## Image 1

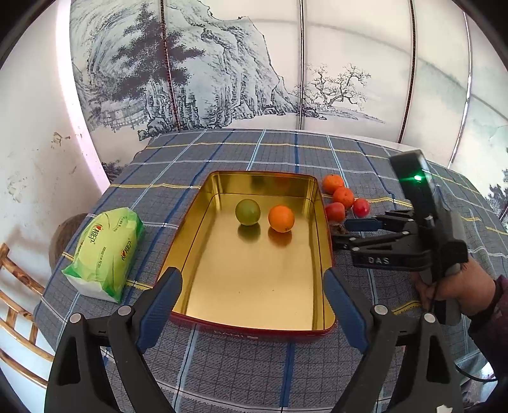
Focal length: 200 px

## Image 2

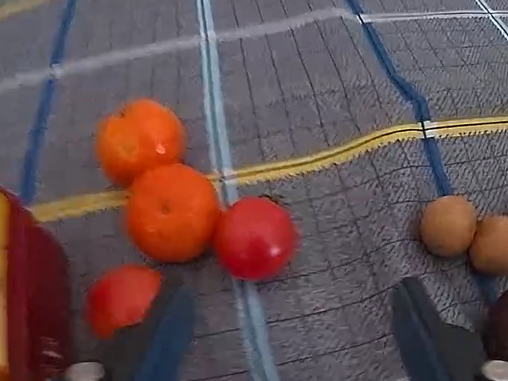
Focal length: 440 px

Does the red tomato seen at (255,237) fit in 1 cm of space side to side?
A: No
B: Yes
A: No
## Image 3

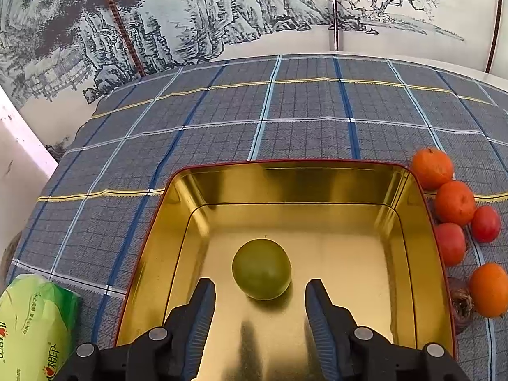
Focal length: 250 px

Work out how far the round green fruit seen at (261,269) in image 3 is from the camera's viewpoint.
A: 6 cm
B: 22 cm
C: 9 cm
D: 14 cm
D: 14 cm
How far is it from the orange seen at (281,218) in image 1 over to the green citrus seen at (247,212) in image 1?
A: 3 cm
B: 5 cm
B: 5 cm
